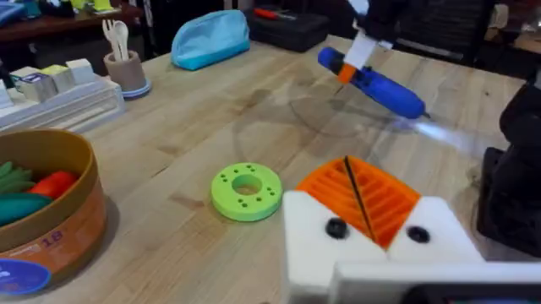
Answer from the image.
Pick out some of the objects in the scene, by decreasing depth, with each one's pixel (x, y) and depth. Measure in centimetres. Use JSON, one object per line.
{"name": "black case", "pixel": [300, 35], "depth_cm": 77.0}
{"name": "teal pouch", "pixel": [213, 37], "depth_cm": 70.0}
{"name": "terracotta pot", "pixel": [129, 74], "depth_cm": 54.9}
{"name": "green ring", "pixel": [232, 204], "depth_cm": 35.7}
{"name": "red toy vegetable", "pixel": [53, 186], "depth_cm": 30.4}
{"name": "green toy vegetable", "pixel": [21, 186], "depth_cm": 30.4}
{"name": "round wooden box", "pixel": [62, 236], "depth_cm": 26.0}
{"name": "teal toy vegetable", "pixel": [13, 208], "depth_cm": 23.5}

